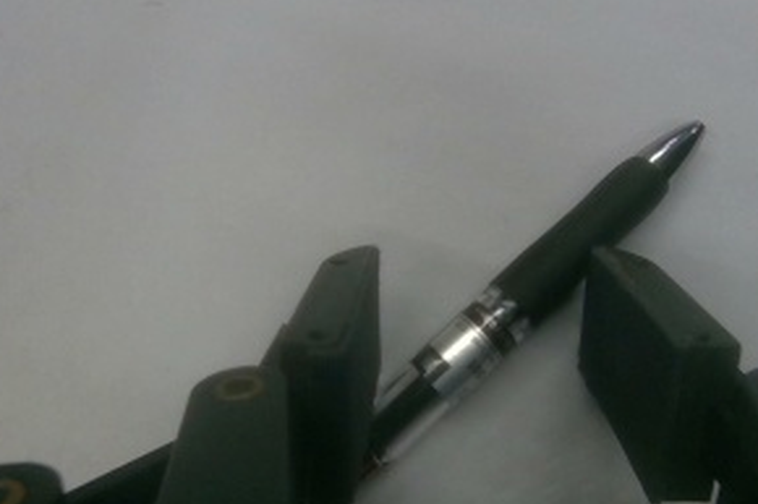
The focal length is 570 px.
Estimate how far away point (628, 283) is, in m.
0.080
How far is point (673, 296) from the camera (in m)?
0.076
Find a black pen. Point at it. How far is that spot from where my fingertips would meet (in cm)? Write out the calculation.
Where the fingertips would meet: pixel (475, 283), depth ≈ 11.2 cm
Black pen: pixel (534, 283), depth ≈ 10.4 cm
Ahead = object depth - fingertip depth = 10.4 - 11.2 = -0.8 cm
Right of the fingertips ≈ 1.0 cm
Down from the fingertips ≈ -0.1 cm
Total distance = √(ahead² + right² + down²) = √((-0.8)² + 1.0² + (-0.1)²) = 1.3 cm
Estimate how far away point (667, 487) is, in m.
0.069
